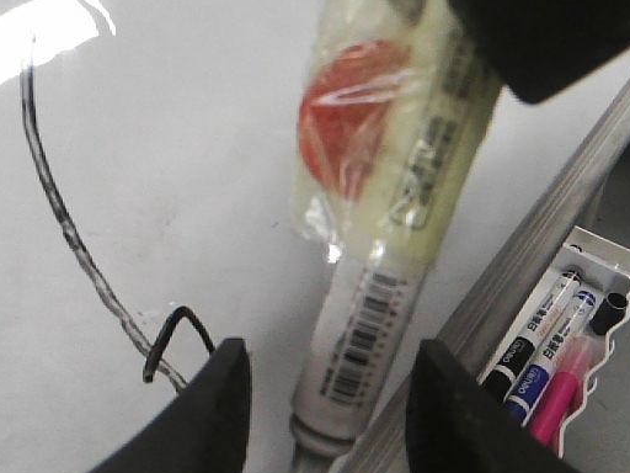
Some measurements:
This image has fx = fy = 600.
Q1. What's the distance to point (x=53, y=219) from the camera position, in inches?
A1. about 6.7in

Q2. What's the distance to point (x=393, y=125) from the camera position, in inches?
A2. about 3.7in

Q3. What's the distance to point (x=311, y=105) from the camera position, in inches?
A3. about 4.1in

Q4. What's the distance to point (x=379, y=234) from the camera position, in inches?
A4. about 3.9in

